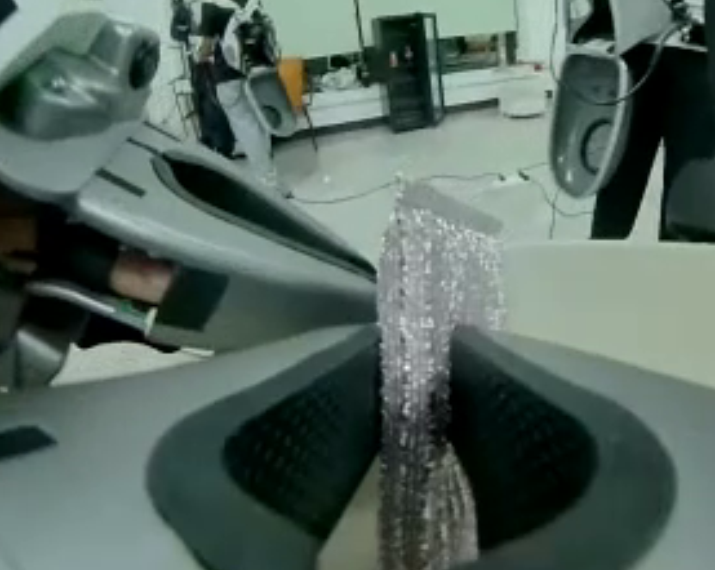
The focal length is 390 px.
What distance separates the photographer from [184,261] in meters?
0.098

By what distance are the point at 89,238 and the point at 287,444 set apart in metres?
0.068

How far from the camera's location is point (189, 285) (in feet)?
0.336

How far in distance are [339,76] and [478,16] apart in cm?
160.5

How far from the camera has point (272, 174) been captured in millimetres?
2709

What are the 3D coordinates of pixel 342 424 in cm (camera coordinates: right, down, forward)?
(-0.4, 3.5, 10.3)

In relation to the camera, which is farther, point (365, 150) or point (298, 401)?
point (365, 150)

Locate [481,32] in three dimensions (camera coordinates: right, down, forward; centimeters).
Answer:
(124.7, -254.0, 325.6)

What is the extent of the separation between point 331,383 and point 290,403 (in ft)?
0.043

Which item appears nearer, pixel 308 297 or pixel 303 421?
pixel 303 421

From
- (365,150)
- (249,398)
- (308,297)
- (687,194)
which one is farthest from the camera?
(365,150)

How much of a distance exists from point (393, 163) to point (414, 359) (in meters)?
2.790

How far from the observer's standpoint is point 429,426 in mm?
119

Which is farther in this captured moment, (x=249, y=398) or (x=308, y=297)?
(x=308, y=297)

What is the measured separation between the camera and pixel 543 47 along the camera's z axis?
3233 mm

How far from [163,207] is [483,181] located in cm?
230.8

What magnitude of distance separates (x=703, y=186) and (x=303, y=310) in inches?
24.43

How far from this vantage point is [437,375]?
114 mm

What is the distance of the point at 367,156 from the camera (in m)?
2.932

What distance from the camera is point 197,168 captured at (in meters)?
0.147

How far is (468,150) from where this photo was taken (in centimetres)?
266.3

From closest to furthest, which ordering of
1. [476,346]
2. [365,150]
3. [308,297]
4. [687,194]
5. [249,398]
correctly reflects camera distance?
[249,398] < [476,346] < [308,297] < [687,194] < [365,150]

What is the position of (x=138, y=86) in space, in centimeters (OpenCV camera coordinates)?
(-8.0, -6.2, 11.8)
